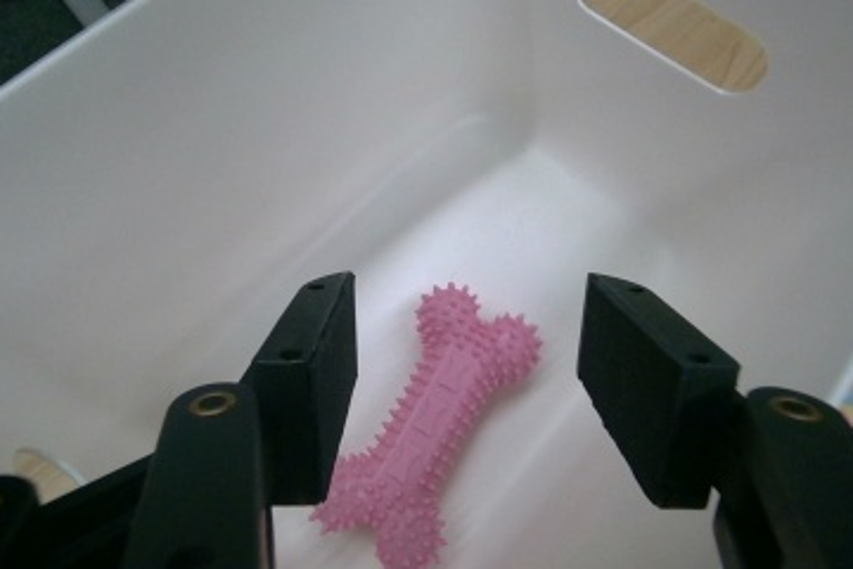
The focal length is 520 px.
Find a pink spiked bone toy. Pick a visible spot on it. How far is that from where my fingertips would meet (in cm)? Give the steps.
Where the fingertips would meet: at (463, 319), depth: about 11.4 cm
Pink spiked bone toy: at (479, 354), depth: about 21.9 cm
Ahead = object depth - fingertip depth = 21.9 - 11.4 = 10.5 cm
Right of the fingertips: about 1.6 cm
Down from the fingertips: about 2.2 cm
Distance = sqrt(ahead^2 + right^2 + down^2) = sqrt(10.5^2 + 1.6^2 + 2.2^2) = 10.8 cm
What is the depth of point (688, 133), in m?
0.221
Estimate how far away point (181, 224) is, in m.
0.193
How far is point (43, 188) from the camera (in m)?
0.142
